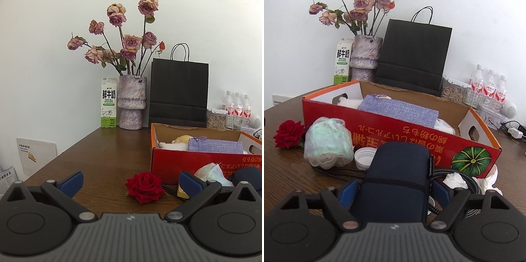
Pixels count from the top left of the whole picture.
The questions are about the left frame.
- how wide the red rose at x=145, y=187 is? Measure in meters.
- 0.052 meters
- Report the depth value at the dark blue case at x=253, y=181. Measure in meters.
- 0.186 meters
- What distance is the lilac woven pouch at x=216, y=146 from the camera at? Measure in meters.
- 0.305 meters
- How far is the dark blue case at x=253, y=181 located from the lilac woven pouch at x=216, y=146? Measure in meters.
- 0.132 meters
